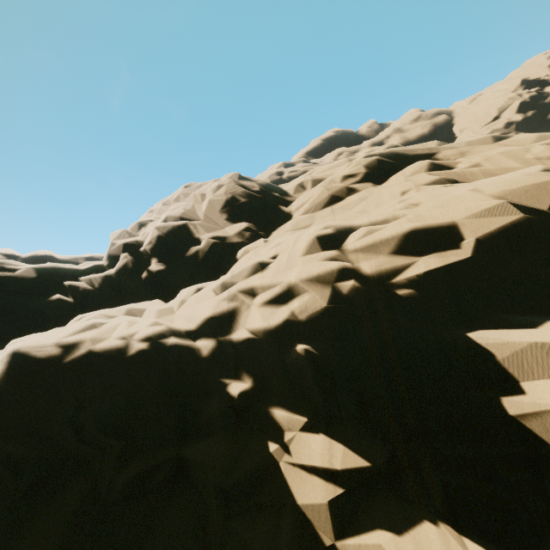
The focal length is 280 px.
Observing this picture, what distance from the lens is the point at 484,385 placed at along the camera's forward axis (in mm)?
4172

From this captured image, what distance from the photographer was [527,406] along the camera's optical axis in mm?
3672

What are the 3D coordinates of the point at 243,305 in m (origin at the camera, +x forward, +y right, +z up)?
(6.68, -0.76, -0.74)

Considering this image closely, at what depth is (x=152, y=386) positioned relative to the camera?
613 centimetres

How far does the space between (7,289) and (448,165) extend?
1852cm

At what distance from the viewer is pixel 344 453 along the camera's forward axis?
4.61 metres

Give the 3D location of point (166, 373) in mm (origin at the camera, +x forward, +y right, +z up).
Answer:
(6238, -2466, -2232)

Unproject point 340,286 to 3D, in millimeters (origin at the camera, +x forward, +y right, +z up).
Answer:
(5457, 1305, -230)

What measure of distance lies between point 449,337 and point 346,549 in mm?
3532

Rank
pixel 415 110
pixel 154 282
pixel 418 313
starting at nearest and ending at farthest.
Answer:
pixel 418 313, pixel 154 282, pixel 415 110

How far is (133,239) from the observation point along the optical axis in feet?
45.2

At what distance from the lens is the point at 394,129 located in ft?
243

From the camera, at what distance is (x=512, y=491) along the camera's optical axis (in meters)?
3.71

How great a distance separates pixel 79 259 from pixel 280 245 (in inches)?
1735

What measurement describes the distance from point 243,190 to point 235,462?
42.8 ft

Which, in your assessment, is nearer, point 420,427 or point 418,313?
point 420,427

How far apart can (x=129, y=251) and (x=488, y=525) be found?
14.6 metres

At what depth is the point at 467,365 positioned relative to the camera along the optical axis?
436 cm

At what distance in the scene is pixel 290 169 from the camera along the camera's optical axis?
58906 mm

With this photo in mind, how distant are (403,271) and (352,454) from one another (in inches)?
132

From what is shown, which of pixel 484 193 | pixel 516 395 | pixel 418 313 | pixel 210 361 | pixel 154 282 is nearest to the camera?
pixel 516 395

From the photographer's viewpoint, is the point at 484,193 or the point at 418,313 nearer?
the point at 418,313

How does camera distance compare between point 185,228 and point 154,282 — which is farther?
point 185,228
